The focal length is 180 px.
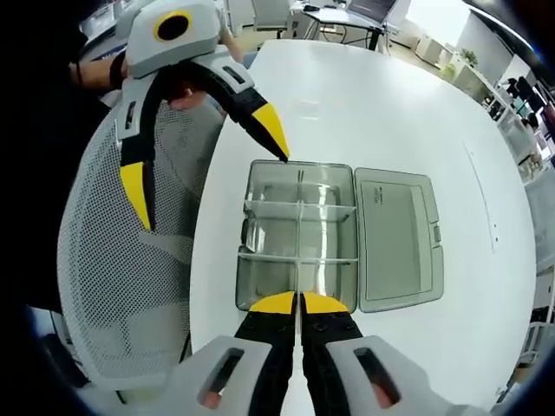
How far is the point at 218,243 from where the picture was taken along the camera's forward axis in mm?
216

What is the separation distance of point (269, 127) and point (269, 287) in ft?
0.554

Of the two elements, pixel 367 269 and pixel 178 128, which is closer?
pixel 367 269

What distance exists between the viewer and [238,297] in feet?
0.501

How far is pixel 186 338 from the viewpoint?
0.181 meters

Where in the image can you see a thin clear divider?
[298,260]

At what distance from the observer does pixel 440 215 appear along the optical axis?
0.231 meters

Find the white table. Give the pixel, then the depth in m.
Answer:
[363, 104], 0.311 m

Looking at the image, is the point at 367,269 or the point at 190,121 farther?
the point at 190,121

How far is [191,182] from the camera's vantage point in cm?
25.0

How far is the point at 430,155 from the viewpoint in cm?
27.3

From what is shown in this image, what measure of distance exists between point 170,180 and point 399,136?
0.396 m

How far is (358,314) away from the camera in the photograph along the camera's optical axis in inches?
7.36

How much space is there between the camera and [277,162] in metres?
0.205

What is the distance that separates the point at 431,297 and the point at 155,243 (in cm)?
35.2

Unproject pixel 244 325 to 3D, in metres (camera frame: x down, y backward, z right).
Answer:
(0.051, -0.067, -0.021)

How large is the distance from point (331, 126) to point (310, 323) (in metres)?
0.293

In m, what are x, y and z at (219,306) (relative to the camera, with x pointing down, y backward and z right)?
(0.118, -0.189, -0.088)

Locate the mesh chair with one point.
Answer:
(121, 260)

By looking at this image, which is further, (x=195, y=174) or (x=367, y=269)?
(x=195, y=174)
